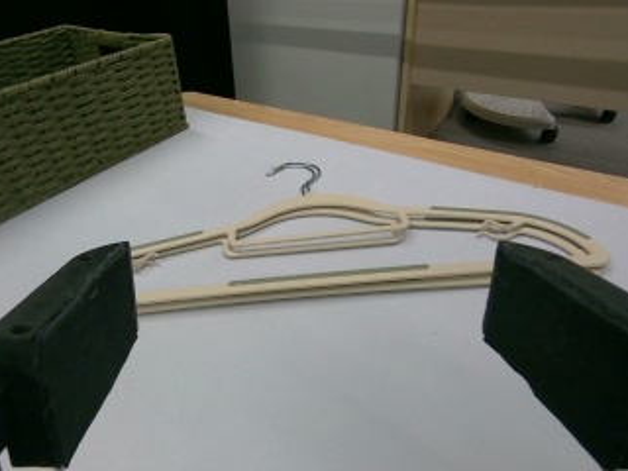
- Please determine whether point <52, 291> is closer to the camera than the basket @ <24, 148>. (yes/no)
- Yes
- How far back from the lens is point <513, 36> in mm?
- 1307 millimetres
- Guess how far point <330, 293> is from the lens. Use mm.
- 317 millimetres
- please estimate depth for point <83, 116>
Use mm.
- 450 millimetres
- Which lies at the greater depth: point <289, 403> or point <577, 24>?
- Point <577, 24>
